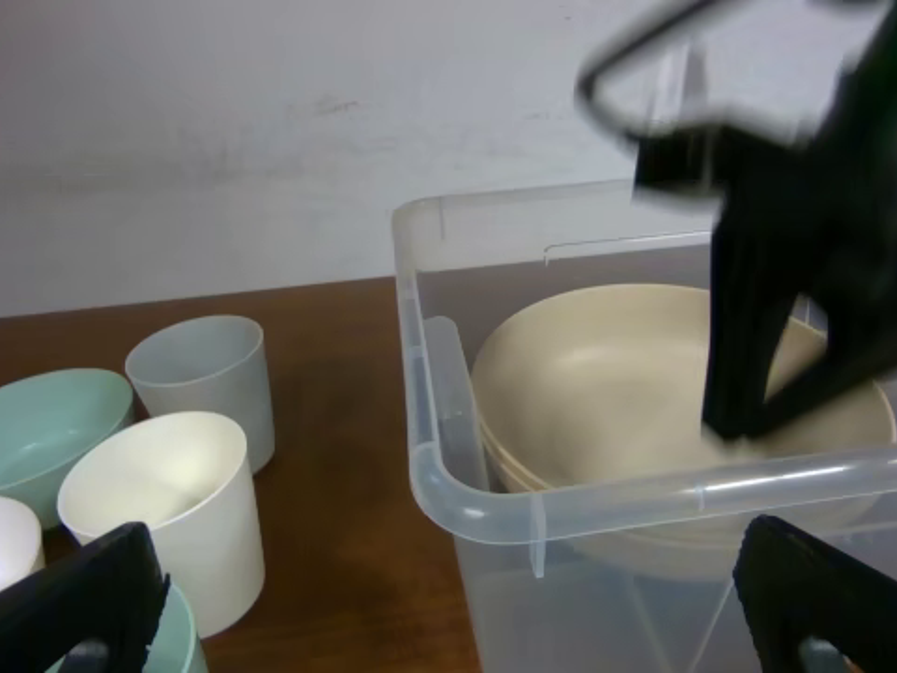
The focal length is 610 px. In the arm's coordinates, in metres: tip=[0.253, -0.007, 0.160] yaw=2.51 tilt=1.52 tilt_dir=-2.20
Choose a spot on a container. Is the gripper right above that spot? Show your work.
Container: at (576, 614)
Going straight down, the gripper lands: below the image
Offset right in the image ≈ 0.032 m
Offset up in the image ≈ 0.061 m
Image right, in the arm's axes = (cos(yaw), sin(yaw)) = (cos(2.51), sin(2.51)) = (-0.807, 0.590)
Image up, in the arm's axes = (-sin(yaw), cos(yaw)) = (-0.590, -0.807)
Move = offset right × image right + offset up × image up = 0.032 × (-0.807, 0.590) + 0.061 × (-0.590, -0.807) = (-0.062, -0.030) m
Goal = tip + move = (0.253, -0.007) + (-0.062, -0.030) = (0.191, -0.037) m
Length of the move = √((-0.062)² + (-0.030)²) = 0.069 m
Lined up (within 0.02 m)? 0.069 ≥ 0.02, so no
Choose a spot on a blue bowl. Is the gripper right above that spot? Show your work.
Blue bowl: at (2, 447)
Going straight down, the gripper lands: below the image
Offset right in the image ≈ -0.312 m
Offset up in the image ≈ 0.247 m
Image right, in the arm's axes = (cos(yaw), sin(yaw)) = (cos(2.51), sin(2.51)) = (-0.807, 0.590)
Image up, in the arm's axes = (-sin(yaw), cos(yaw)) = (-0.590, -0.807)
Move = offset right × image right + offset up × image up = -0.312 × (-0.807, 0.590) + 0.247 × (-0.590, -0.807) = (0.106, -0.383) m
Goal = tip + move = (0.253, -0.007) + (0.106, -0.383) = (0.359, -0.390) m
Length of the move = √(0.106² + (-0.383)²) = 0.397 m
Lined up (within 0.02 m)? 0.397 ≥ 0.02, so no
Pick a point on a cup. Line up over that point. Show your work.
Cup: at (185, 363)
Going straight down, the gripper lands: below the image
Offset right in the image ≈ -0.171 m
Offset up in the image ≈ 0.248 m
Image right, in the arm's axes = (cos(yaw), sin(yaw)) = (cos(2.51), sin(2.51)) = (-0.807, 0.590)
Image up, in the arm's axes = (-sin(yaw), cos(yaw)) = (-0.590, -0.807)
Move = offset right × image right + offset up × image up = -0.171 × (-0.807, 0.590) + 0.248 × (-0.590, -0.807) = (-0.008, -0.301) m
Goal = tip + move = (0.253, -0.007) + (-0.008, -0.301) = (0.245, -0.308) m
Length of the move = √((-0.008)² + (-0.301)²) = 0.301 m
Already lined up (within 0.02 m)? 0.301 ≥ 0.02, so no
